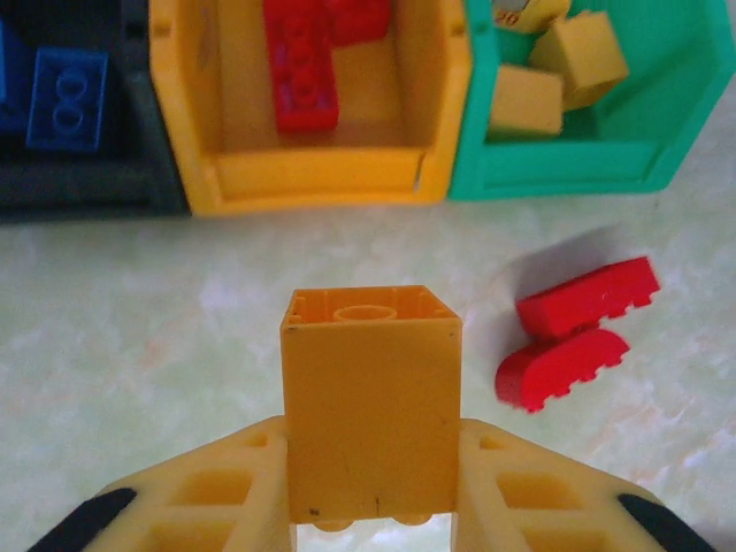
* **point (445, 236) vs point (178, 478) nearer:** point (178, 478)
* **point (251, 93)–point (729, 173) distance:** 12 inches
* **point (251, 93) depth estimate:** 10 inches
